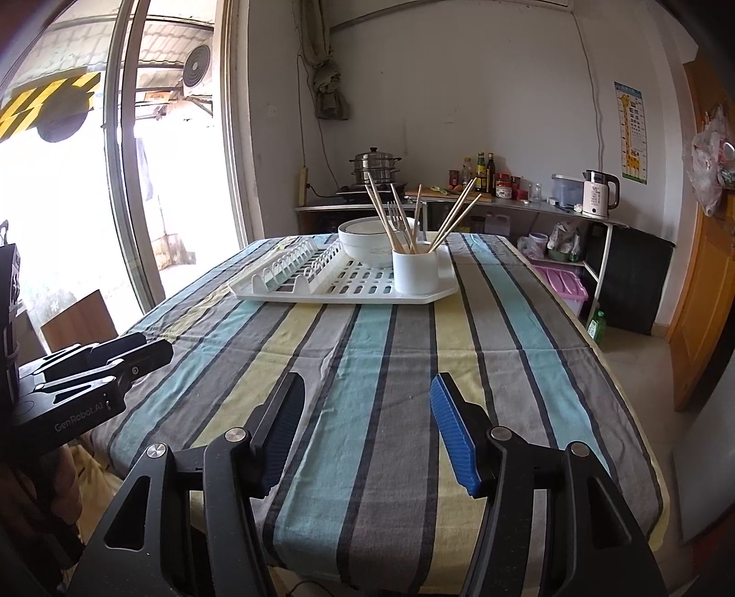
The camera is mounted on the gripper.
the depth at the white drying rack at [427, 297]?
371 mm
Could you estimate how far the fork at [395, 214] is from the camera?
450 mm
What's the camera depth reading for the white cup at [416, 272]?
383 mm
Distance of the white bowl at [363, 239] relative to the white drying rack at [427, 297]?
162 mm
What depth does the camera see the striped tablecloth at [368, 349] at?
314 mm
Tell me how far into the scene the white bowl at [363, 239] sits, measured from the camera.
464 mm
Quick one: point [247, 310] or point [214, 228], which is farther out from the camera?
Point [214, 228]
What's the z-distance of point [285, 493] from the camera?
163 mm
